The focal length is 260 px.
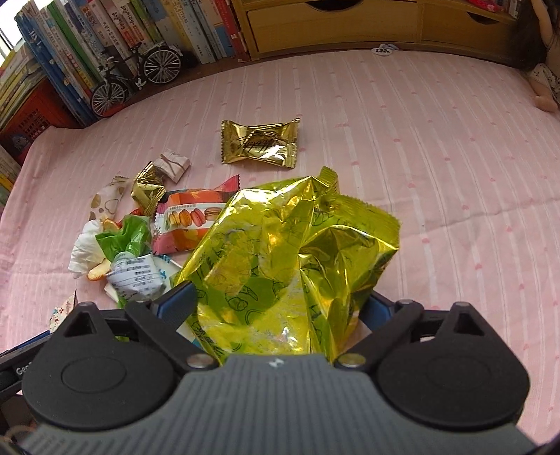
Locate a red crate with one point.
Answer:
[31, 112]

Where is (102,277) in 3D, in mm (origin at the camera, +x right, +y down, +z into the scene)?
(-155, 47, 190)

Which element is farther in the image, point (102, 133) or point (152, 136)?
point (102, 133)

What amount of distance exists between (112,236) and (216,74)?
271mm

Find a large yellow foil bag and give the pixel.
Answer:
(290, 252)

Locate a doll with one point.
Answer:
(539, 52)

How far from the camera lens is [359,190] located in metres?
0.19

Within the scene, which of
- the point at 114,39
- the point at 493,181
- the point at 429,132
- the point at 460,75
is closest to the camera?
the point at 493,181

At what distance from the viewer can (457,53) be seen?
0.847 feet

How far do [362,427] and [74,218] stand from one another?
35.6 centimetres

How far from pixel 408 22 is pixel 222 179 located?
330 millimetres

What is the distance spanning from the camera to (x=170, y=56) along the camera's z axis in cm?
32.4

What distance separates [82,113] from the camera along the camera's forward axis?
0.36 m

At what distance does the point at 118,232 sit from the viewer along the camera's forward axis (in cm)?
18.0

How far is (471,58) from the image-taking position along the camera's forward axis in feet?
0.81

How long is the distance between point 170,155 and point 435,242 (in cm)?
24.6

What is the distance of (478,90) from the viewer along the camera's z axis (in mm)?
218

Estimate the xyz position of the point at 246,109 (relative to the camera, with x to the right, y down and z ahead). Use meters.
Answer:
(-0.035, -0.126, 0.266)

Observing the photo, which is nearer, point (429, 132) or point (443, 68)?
point (429, 132)

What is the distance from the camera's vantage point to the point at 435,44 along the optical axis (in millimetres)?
261

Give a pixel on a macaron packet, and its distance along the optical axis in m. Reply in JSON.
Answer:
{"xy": [189, 218], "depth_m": 0.179}
